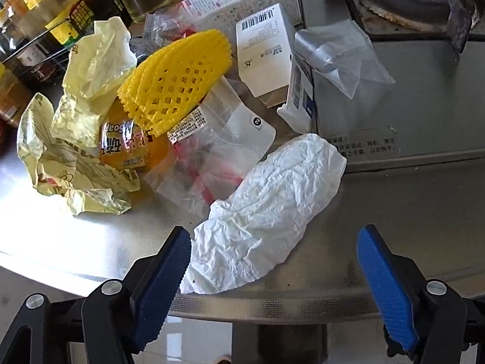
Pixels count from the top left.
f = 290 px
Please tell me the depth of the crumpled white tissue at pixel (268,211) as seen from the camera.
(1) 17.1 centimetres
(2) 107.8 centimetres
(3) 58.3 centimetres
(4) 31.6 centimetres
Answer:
1
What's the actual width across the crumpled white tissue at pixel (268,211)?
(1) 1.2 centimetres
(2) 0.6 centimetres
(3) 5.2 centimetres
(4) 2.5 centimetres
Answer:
3
